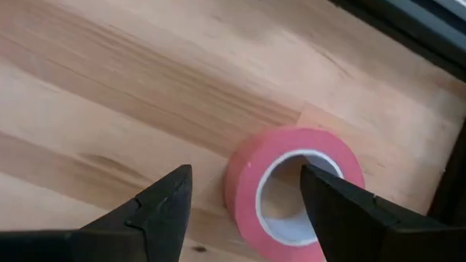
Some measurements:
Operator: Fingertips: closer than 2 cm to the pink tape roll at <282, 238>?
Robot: No
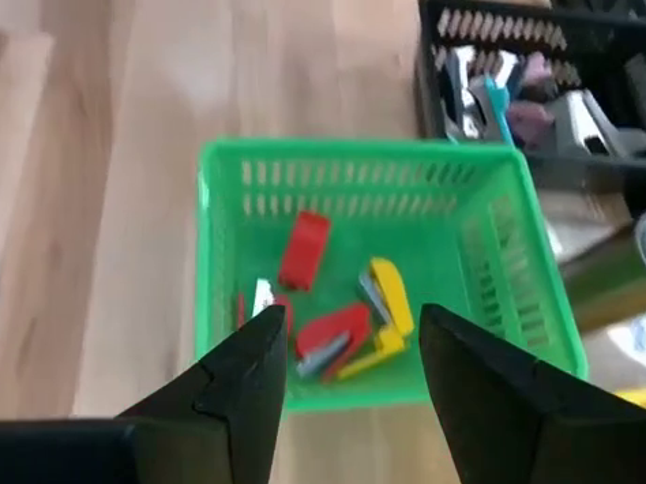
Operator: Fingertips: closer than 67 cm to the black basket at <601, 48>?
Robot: Yes
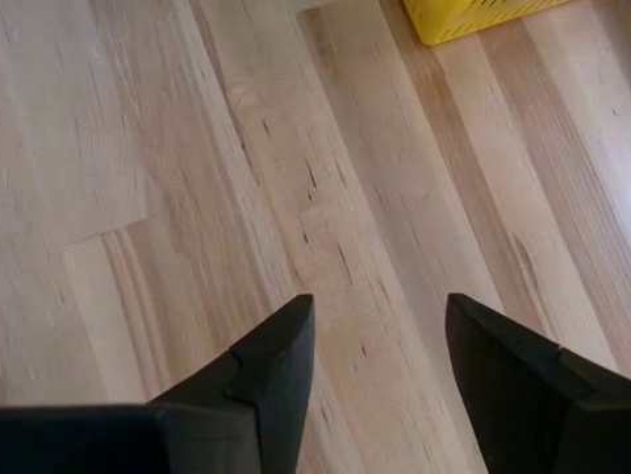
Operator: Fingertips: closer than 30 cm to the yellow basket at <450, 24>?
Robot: Yes
